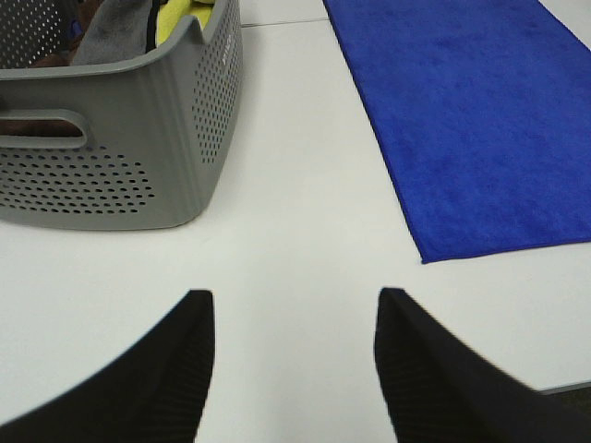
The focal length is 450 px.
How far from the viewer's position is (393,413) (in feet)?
0.35

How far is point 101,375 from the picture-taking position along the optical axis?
0.08 meters

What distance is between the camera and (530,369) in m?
0.35

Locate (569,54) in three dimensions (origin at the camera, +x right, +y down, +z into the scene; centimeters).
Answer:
(35.8, -19.0, 59.7)

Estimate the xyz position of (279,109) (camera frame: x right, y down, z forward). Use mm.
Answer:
(-18, -112, 556)

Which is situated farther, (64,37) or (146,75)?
(64,37)

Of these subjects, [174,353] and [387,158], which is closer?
[174,353]

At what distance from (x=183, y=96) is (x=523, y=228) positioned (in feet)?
1.07

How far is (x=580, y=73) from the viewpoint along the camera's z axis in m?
0.57

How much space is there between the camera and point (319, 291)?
393 mm

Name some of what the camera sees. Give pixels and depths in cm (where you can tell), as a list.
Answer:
- yellow-green cloth [180, 18]
- grey cloth [112, 38]: 42.1 cm

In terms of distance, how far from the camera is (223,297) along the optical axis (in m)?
0.39

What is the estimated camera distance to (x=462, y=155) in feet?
1.61

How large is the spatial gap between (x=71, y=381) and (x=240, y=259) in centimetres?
16.0

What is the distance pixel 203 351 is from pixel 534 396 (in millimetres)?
68

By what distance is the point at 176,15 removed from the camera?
434mm

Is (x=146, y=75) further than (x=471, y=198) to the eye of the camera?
No

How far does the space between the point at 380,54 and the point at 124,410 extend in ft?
1.99
